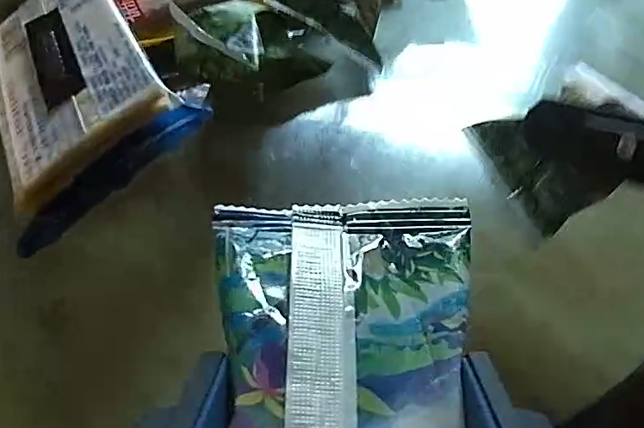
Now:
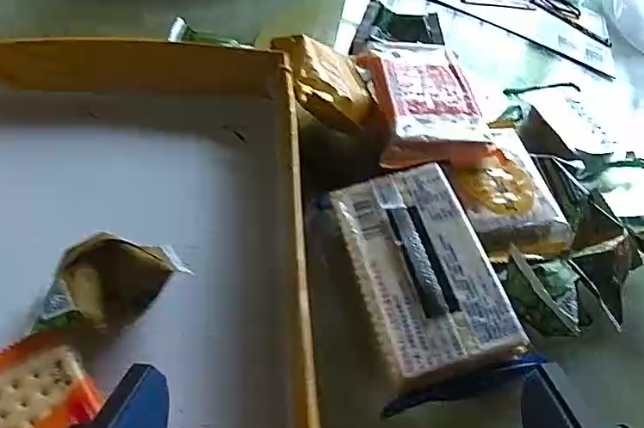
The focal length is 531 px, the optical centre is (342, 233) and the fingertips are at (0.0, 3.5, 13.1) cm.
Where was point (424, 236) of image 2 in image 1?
[60, 32]
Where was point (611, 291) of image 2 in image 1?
[349, 27]
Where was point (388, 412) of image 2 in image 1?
[32, 245]
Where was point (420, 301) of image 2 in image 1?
[43, 97]
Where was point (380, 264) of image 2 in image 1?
[14, 80]
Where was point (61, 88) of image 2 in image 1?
out of view
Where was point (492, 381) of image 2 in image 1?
[140, 159]
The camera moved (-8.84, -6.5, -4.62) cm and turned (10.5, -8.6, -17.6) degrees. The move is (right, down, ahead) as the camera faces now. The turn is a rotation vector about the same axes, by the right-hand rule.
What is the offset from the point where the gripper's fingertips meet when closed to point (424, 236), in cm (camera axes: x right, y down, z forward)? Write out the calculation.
In image 1: (60, 32)
Lens distortion: too large to triangulate
Estimated depth: about 22.9 cm
Right of the camera = (x - centre x) * depth / focal length = (424 - 342) * 22.9 / 531 = 3.5 cm
Down from the camera = (y - centre y) * depth / focal length = (236 - 233) * 22.9 / 531 = 0.1 cm
Offset = (right, down, depth) - fingertips = (3.5, 0.1, 22.9) - (0.0, 3.5, 13.1) = (3.5, -3.4, 9.8) cm
Between the fingers? no
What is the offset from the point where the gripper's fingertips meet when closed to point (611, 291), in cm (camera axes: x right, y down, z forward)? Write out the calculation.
In image 1: (349, 27)
Lens distortion: too large to triangulate
Estimated depth: about 24.6 cm
Right of the camera: about 13.8 cm
Down from the camera: about 3.0 cm
Offset = (right, down, depth) - fingertips = (13.8, 3.0, 24.6) - (0.0, 3.5, 13.1) = (13.8, -0.5, 11.5) cm
Between the fingers? no
